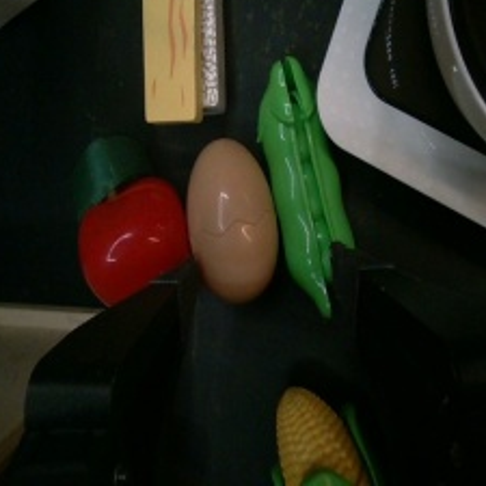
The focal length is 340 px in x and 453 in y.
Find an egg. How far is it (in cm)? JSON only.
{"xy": [234, 219], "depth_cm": 14.6}
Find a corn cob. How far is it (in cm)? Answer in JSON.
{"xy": [316, 435], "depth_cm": 16.0}
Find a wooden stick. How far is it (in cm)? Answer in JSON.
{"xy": [182, 24], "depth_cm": 16.1}
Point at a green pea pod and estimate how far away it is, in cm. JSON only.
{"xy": [305, 184], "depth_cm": 16.0}
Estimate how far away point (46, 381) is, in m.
0.073
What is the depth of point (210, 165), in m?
0.152
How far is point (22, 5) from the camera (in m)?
0.208
